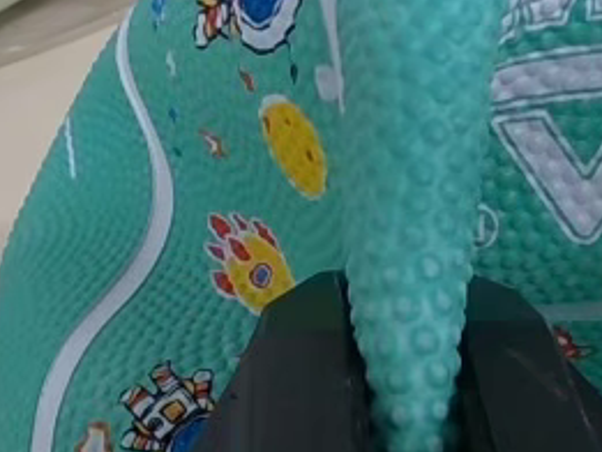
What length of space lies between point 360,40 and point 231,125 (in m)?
0.041

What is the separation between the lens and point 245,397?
67 millimetres

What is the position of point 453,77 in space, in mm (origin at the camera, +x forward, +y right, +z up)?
(77, 13, 13)

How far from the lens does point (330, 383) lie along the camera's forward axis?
0.067m

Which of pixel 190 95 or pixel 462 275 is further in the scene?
pixel 190 95

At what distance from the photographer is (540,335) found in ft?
0.244

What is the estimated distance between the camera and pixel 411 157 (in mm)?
74

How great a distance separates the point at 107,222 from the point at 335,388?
83mm

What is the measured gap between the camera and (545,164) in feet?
0.361

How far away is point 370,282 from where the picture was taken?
0.238 feet

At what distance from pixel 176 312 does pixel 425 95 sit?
61 millimetres

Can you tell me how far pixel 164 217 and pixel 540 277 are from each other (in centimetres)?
5.5

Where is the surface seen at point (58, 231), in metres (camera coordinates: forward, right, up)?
(0.150, -0.040, -0.001)

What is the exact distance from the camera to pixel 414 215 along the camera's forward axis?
0.073m

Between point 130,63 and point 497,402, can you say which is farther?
point 130,63

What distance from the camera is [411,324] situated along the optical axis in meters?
0.071

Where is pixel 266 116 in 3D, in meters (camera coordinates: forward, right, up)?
(0.113, -0.004, 0.014)

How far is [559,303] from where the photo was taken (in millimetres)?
113
